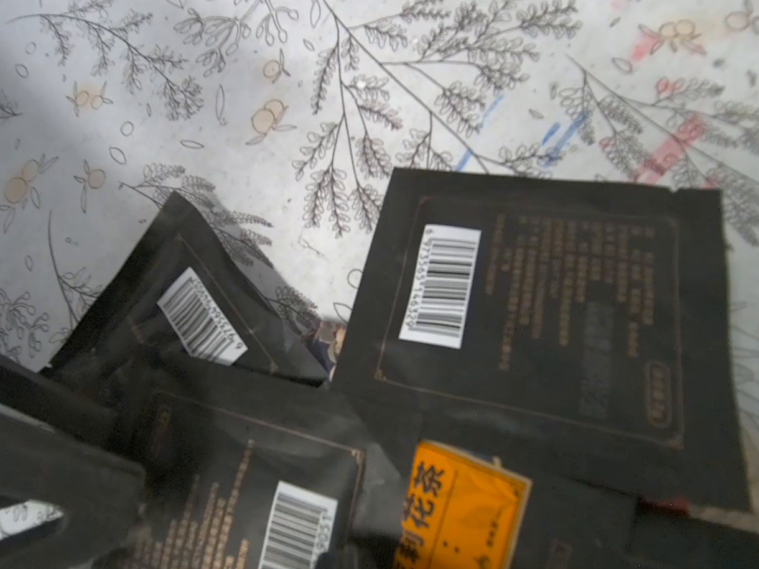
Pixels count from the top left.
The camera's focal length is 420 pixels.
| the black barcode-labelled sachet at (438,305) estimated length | 3.5 cm |
